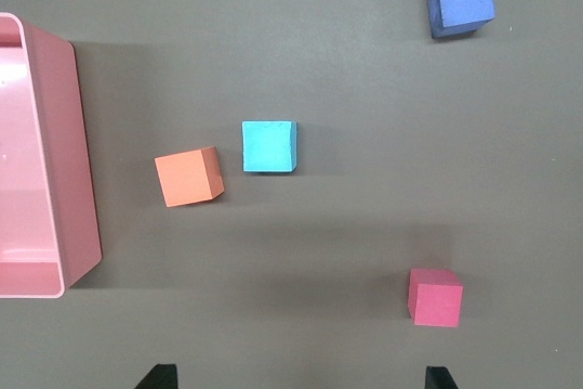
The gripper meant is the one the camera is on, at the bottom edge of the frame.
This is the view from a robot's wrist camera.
Is the small sky-blue matte cube seen at (269,142) right of the gripper or left of it? -> left
Based on the hand-eye camera, up or down to aim at the small sky-blue matte cube seen at (269,142)? -> up
Along the gripper's pointing direction, how far is the fingertip plane from the pink cube seen at (436,290) in meters? -> 0.376
